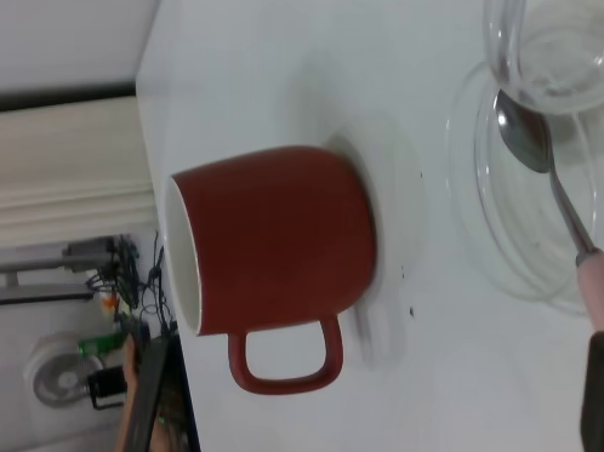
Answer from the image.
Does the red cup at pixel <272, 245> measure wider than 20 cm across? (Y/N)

N

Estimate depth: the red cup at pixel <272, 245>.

About 33.0 cm

